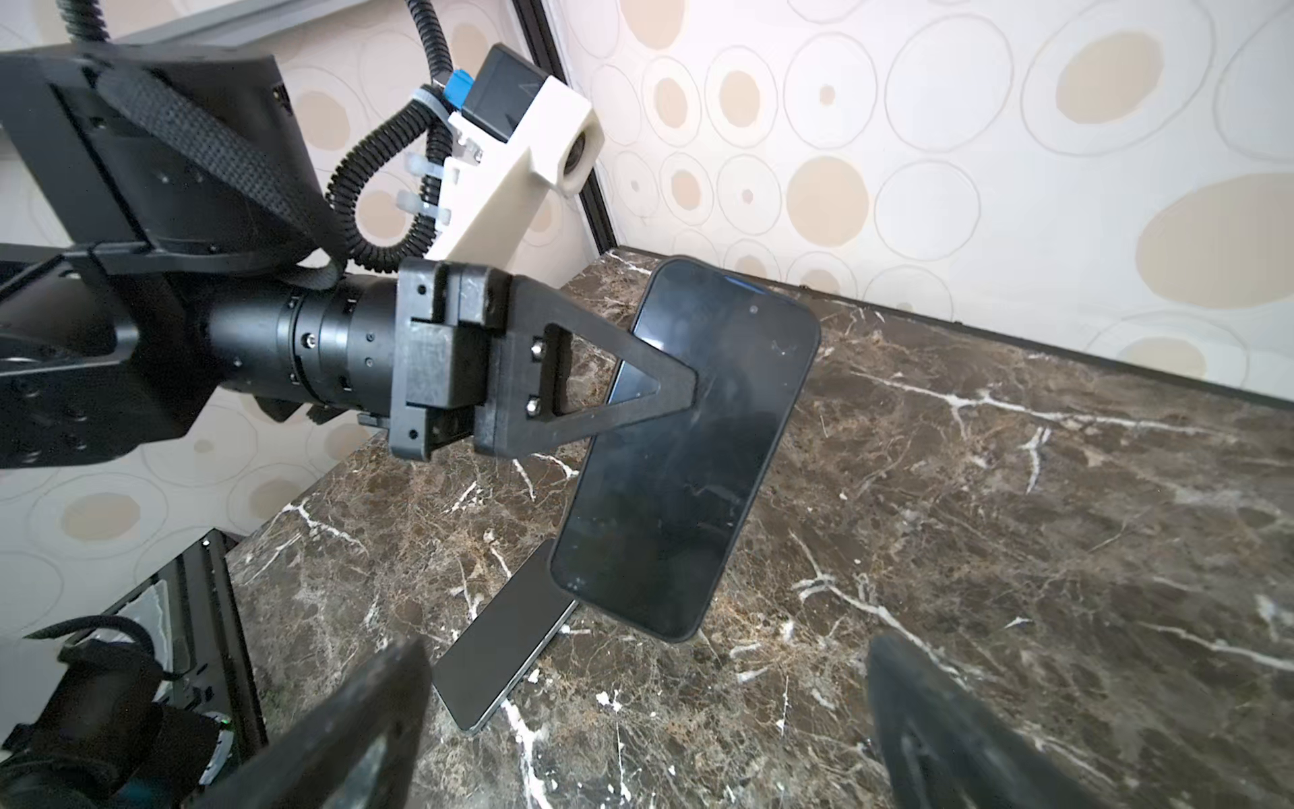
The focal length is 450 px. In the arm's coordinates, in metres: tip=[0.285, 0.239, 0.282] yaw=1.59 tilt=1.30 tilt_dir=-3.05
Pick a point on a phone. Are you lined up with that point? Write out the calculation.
Phone: pixel (671, 476)
Going straight down, the gripper lands: below the image
Gap right in the image ≈ 0.000 m
Gap up in the image ≈ 0.086 m
Image right, in the arm's axes = (cos(yaw), sin(yaw)) = (cos(1.59), sin(1.59)) = (-0.019, 1.000)
Image up, in the arm's axes = (-sin(yaw), cos(yaw)) = (-1.000, -0.019)
Move = gap right * image right + gap up * image up = 0.000 * (-0.019, 1.000) + 0.086 * (-1.000, -0.019) = (-0.086, -0.002) m
Target = tip + move = (0.285, 0.239) + (-0.086, -0.002) = (0.199, 0.237) m
Length of the move = sqrt((-0.086)^2 + (-0.002)^2) = 0.086 m
Lined up (within 0.02 m)? 0.086 >= 0.02, so no
